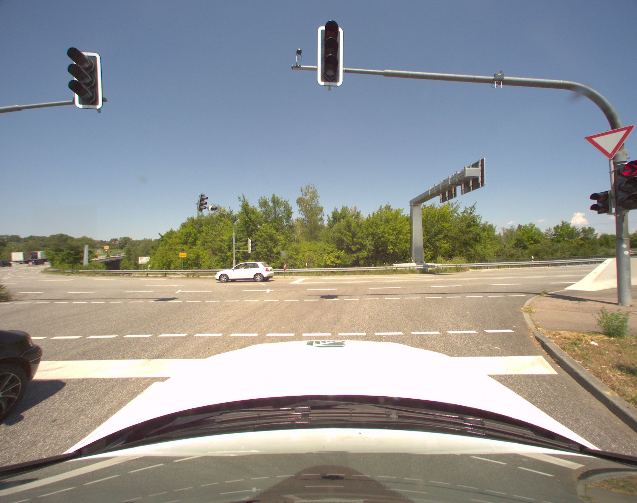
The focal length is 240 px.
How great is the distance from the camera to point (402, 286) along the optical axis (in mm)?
11799

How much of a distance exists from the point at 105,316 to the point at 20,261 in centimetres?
11893

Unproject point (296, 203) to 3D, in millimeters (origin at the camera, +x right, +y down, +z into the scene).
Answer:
(-4407, -7838, 40429)

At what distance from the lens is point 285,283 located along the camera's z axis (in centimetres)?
1498

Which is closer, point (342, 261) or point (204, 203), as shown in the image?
point (204, 203)

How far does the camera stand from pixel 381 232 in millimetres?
26243

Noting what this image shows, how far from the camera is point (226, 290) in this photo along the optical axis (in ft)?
37.4

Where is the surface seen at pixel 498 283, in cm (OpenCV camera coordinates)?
(875, 164, 1186)

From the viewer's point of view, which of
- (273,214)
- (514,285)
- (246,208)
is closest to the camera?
(514,285)

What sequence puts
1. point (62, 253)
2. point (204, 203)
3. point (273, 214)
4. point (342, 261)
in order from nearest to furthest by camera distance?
point (204, 203)
point (342, 261)
point (273, 214)
point (62, 253)

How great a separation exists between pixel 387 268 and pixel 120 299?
21.0 metres

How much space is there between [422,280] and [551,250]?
85.8 meters

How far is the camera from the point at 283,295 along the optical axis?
938cm

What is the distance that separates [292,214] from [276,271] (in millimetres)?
21471

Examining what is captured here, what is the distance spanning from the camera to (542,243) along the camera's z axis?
76608 mm

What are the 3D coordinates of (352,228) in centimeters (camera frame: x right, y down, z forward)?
(327, -239, 2642)

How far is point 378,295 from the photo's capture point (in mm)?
8804

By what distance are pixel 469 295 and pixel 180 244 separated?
43408 mm

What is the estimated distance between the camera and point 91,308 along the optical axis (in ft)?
24.9

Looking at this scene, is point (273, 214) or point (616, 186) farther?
point (273, 214)

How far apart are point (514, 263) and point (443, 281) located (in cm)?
1840

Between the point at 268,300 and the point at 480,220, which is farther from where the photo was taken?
the point at 480,220

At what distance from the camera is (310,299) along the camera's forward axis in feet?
27.4
